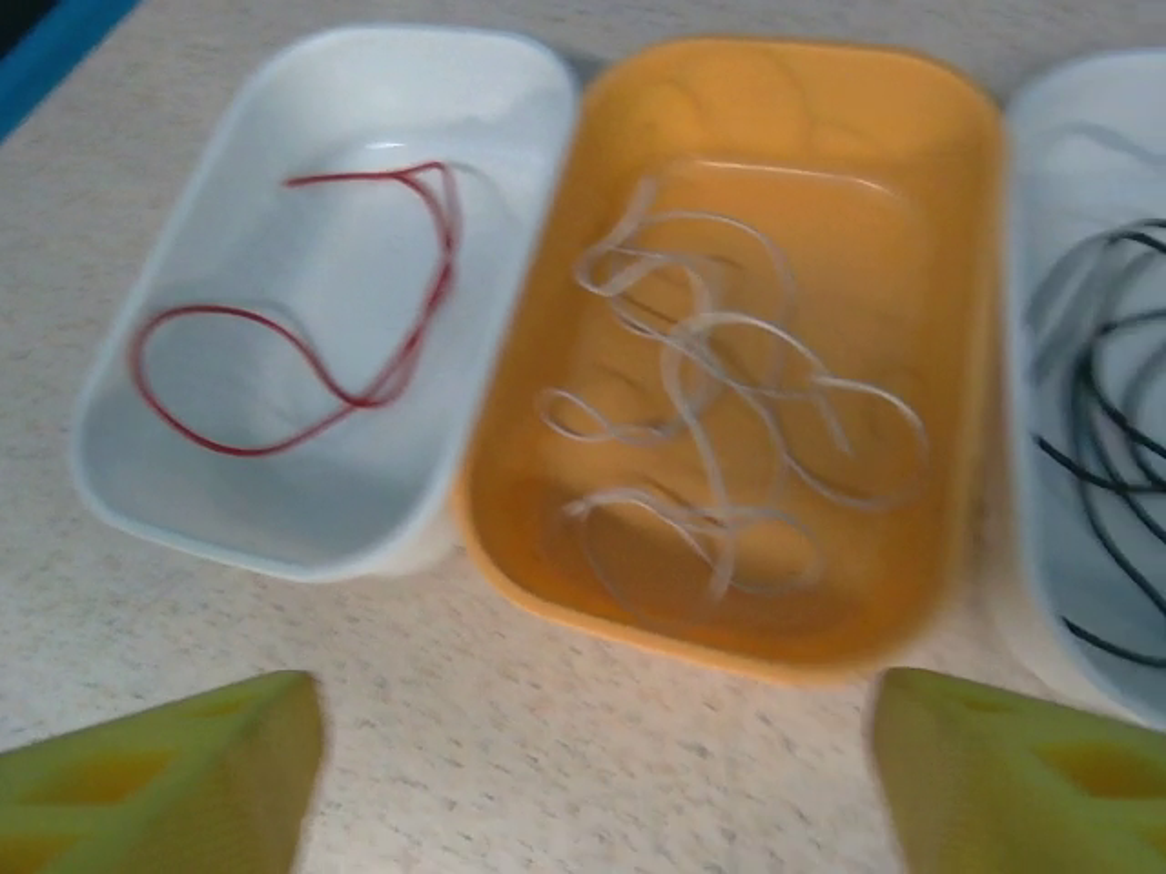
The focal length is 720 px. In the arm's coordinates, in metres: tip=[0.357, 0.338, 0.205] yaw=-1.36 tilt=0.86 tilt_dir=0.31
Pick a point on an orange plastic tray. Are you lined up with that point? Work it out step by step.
Orange plastic tray: at (857, 153)
Spot straight below the gripper: (658, 730)
Error right in the picture ≈ 0.100 m
Error up in the picture ≈ 0.235 m
Picture right, in the arm's axes = (cos(yaw), sin(yaw)) = (cos(-1.36), sin(-1.36)) = (0.209, -0.978)
Picture up, in the arm's axes = (-sin(yaw), cos(yaw)) = (0.978, 0.209)
Move = error right × picture right + error up × picture up = 0.100 × (0.209, -0.978) + 0.235 × (0.978, 0.209) = (0.251, -0.049) m
Target = tip + move = (0.357, 0.338) + (0.251, -0.049) = (0.608, 0.289) m
Distance to move = √(0.251² + (-0.049)²) = 0.256 m
Lined up (within 0.02 m)? 0.256 ≥ 0.02, so no
